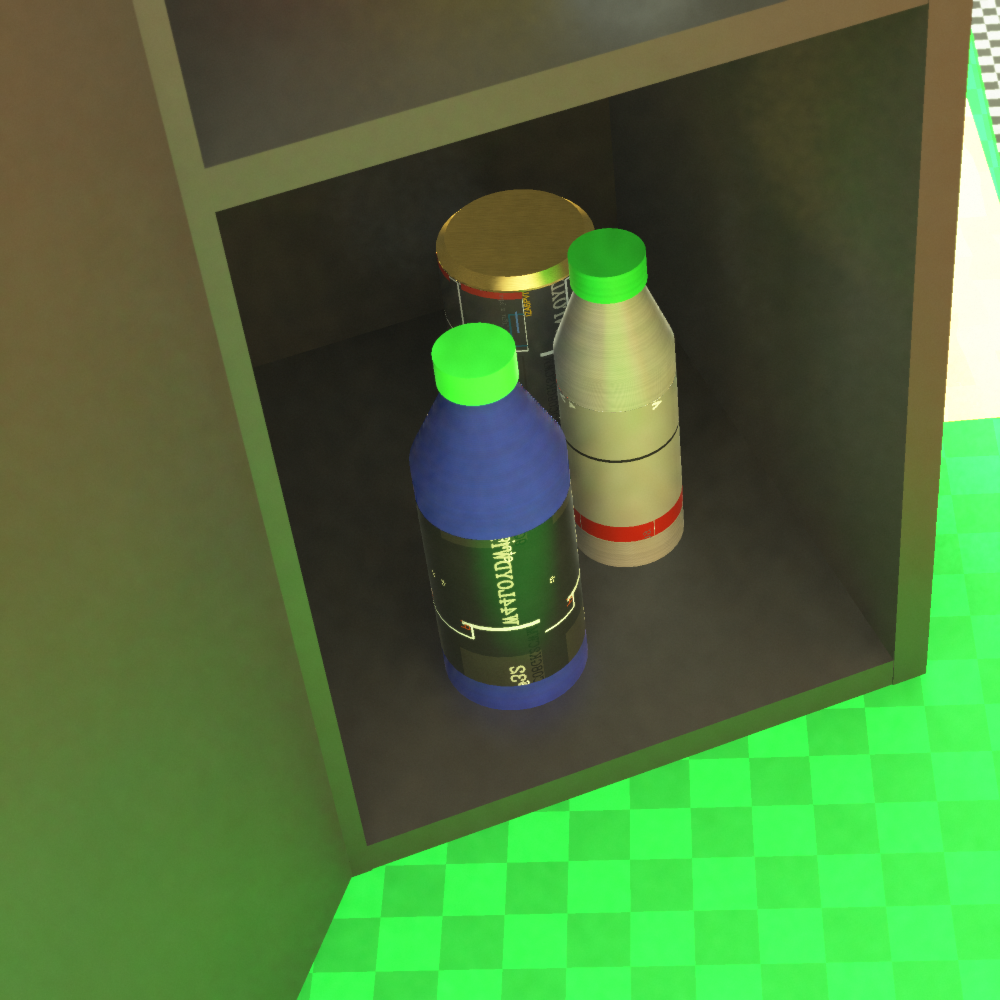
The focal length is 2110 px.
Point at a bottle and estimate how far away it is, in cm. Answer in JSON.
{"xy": [498, 527], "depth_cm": 77.1}
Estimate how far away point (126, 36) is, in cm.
53.9
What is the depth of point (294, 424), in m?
0.979
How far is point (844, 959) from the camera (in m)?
0.767
